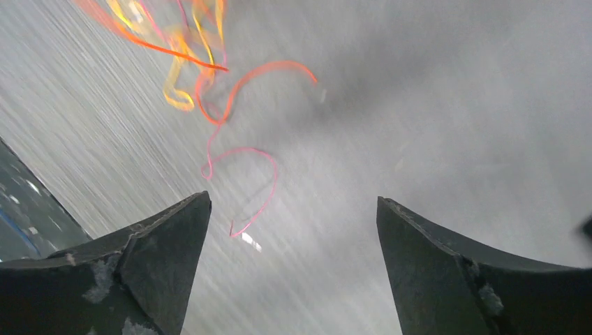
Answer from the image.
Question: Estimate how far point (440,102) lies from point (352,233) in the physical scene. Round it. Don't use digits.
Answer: Fifteen centimetres

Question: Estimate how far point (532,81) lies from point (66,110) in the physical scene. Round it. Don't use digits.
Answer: Forty-two centimetres

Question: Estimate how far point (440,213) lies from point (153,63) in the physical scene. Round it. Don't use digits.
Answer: Thirty centimetres

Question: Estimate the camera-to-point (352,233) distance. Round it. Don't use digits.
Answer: Thirty-one centimetres

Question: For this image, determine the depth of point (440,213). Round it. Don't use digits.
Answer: Thirty centimetres

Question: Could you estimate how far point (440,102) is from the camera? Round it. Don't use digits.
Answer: Twenty-six centimetres

